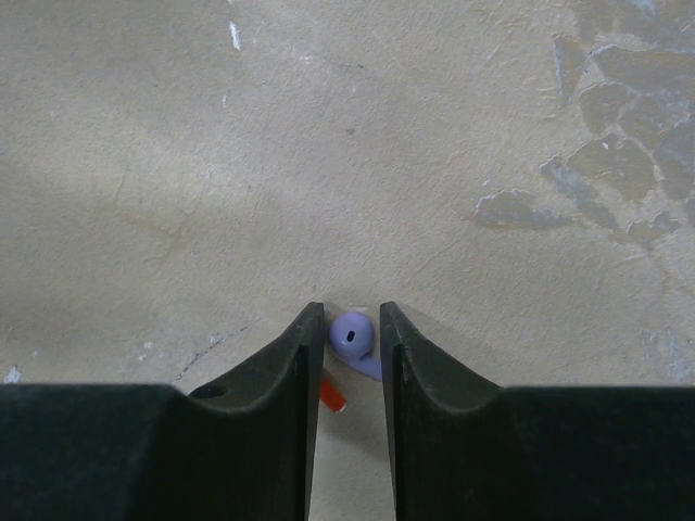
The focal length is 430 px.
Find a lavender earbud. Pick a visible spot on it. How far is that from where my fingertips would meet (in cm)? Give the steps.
Where the fingertips would meet: pixel (351, 311), depth ~ 15.0 cm
Lavender earbud: pixel (351, 333), depth ~ 14.9 cm
Ahead = object depth - fingertip depth = 14.9 - 15.0 = -0.1 cm
Right of the fingertips ~ 0.0 cm
Down from the fingertips ~ 0.8 cm
Straight-line distance = sqrt(ahead**2 + right**2 + down**2) = sqrt((-0.1)**2 + 0.0**2 + 0.8**2) = 0.8 cm
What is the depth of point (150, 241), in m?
0.15
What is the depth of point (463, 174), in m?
0.15
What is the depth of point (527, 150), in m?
0.15
